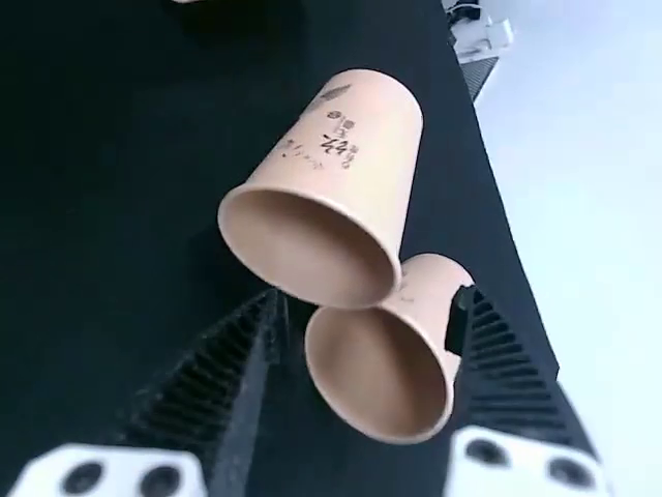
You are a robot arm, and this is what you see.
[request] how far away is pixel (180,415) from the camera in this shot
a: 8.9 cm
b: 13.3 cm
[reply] a
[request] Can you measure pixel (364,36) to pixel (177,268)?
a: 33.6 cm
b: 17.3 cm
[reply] b
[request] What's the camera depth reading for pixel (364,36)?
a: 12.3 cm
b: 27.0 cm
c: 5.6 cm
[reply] b
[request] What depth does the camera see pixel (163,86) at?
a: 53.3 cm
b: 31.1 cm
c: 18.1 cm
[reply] c
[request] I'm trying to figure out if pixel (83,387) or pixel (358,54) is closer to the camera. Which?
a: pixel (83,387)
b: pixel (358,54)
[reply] a
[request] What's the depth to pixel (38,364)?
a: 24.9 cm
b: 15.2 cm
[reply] b
